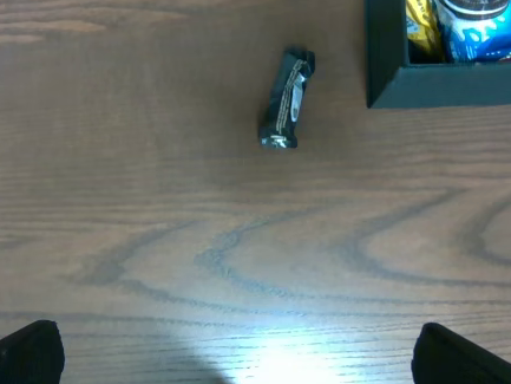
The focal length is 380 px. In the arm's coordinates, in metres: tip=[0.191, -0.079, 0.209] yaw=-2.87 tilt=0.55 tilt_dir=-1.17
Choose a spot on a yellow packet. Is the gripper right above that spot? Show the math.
Yellow packet: pixel (424, 34)
Going straight down, the gripper lands at: (253, 274)
Offset right in the picture ≈ 0.124 m
Offset up in the picture ≈ 0.176 m
Picture right, in the arm's axes = (cos(yaw), sin(yaw)) = (cos(-2.87), sin(-2.87)) = (-0.963, -0.268)
Picture up, in the arm's axes = (-sin(yaw), cos(yaw)) = (0.268, -0.963)
Move = offset right × picture right + offset up × picture up = 0.124 × (-0.963, -0.268) + 0.176 × (0.268, -0.963) = (-0.072, -0.203) m
Target = tip + move = (0.191, -0.079) + (-0.072, -0.203) = (0.119, -0.282) m
Length of the move = √((-0.072)² + (-0.203)²) = 0.215 m
Lined up (within 0.02 m)? 0.215 ≥ 0.02, so no
